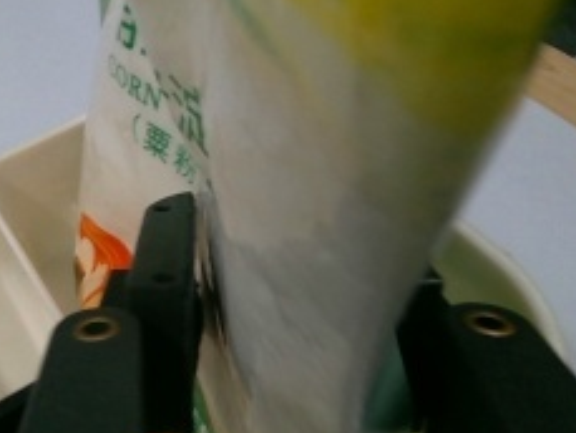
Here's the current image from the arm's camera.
**Question:** What's the camera's distance to the surface at (360, 331)?
**Answer:** 62 millimeters

**Question:** Distance between the surface at (242, 416) and the surface at (539, 351) please
**Answer:** 41 millimeters

**Question:** What is the distance between the camera and the surface at (169, 132)?
**Answer:** 92 millimeters

**Question:** Q: distance between the surface at (169, 132) and the surface at (285, 348)?
**Answer:** 43 millimeters

